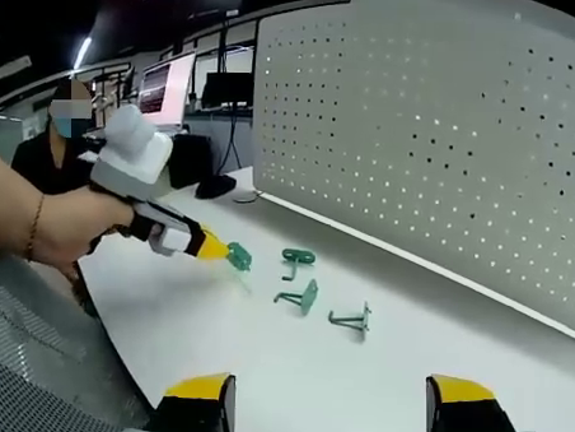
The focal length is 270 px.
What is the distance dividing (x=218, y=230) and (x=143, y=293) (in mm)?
176

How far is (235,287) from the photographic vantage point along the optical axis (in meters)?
0.32

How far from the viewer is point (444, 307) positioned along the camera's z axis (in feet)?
0.90

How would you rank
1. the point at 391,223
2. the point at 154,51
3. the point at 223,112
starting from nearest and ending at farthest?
the point at 391,223 < the point at 223,112 < the point at 154,51

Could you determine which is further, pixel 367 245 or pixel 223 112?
pixel 223 112

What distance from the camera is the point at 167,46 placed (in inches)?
180.28

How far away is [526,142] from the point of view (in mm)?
209

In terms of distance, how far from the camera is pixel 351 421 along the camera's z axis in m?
0.17

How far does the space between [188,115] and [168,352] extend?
3.07m

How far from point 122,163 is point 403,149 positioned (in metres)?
0.33

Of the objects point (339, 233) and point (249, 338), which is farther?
point (339, 233)

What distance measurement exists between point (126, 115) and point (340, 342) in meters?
0.29

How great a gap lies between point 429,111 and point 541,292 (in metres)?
0.29

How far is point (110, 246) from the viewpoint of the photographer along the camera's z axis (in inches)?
15.70

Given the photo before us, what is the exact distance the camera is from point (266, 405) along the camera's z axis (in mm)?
182

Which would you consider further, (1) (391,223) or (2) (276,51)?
(2) (276,51)

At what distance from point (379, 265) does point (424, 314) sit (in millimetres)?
102

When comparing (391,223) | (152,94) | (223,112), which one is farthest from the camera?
(223,112)

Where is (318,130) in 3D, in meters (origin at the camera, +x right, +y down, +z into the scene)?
(0.047, -0.138, 0.416)

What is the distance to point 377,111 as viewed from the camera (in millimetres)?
338

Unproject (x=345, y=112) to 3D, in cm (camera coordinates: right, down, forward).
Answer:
(8.1, -15.5, 37.3)

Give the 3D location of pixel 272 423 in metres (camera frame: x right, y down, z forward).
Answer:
(-0.018, 0.162, 0.167)

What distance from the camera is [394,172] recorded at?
1.144ft
